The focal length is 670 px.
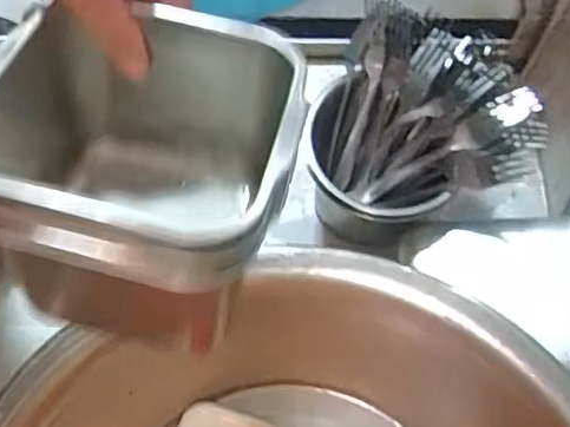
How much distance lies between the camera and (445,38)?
1.826ft

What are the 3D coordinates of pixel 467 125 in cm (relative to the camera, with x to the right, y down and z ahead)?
(15.0, -7.2, 55.3)

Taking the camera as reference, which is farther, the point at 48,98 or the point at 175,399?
the point at 175,399

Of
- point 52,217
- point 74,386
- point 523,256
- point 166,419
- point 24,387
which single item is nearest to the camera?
point 52,217

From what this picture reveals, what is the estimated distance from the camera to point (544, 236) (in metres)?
0.71

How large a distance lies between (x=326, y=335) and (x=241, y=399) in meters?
0.11

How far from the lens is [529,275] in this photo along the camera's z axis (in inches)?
28.36

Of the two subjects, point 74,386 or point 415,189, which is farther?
point 415,189

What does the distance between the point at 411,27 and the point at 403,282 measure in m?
0.21

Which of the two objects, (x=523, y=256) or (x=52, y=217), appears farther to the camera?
(x=523, y=256)

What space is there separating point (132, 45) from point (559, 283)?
1.752ft

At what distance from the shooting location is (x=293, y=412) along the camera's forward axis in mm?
590

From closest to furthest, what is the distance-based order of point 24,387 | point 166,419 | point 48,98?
point 48,98
point 24,387
point 166,419

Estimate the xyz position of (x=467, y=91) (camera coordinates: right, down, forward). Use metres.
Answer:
(0.150, -0.100, 0.553)

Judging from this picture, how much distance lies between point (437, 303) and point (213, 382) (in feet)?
0.69

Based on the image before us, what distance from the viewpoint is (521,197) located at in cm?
67.2

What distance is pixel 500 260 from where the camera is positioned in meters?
0.73

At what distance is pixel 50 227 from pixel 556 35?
19.24 inches

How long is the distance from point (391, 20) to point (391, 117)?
82mm

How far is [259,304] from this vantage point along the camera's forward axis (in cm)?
50.9

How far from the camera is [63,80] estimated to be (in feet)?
1.27

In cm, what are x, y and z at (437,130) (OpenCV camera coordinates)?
(12.9, -7.1, 57.1)

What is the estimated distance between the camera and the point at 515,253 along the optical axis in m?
0.73
